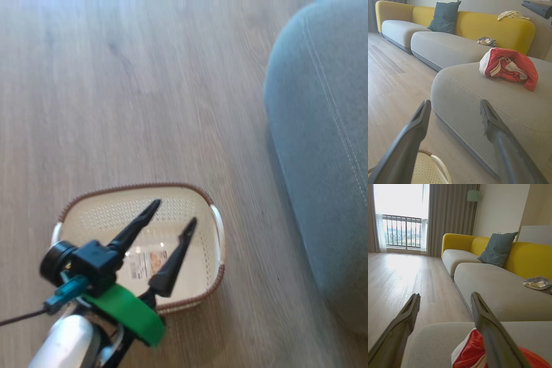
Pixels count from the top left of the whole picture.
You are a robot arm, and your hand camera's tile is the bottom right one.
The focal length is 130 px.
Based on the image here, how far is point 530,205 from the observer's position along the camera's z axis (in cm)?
174.3

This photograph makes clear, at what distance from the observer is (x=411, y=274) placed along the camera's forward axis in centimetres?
188.3

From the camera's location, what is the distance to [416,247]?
3340 millimetres

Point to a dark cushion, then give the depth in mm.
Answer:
(498, 249), 1553 mm

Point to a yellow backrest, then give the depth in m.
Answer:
(549, 260), 1.062 m

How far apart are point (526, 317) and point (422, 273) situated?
1.63 m

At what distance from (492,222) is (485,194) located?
2.658 ft

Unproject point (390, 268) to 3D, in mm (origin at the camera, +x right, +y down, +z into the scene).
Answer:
(-1163, -131, 2007)

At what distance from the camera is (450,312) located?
1139 millimetres

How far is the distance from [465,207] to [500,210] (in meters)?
1.24

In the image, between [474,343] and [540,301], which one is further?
[540,301]

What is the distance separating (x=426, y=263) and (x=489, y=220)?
1.55m

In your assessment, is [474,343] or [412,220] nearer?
[474,343]

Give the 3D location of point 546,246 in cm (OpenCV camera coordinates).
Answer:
(73.0, -25.0, 114.5)

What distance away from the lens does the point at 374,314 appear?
94.8cm

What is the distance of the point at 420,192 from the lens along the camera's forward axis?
2.89m

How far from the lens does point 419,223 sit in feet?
10.34

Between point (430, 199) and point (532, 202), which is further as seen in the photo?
point (430, 199)

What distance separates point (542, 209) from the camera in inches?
68.05
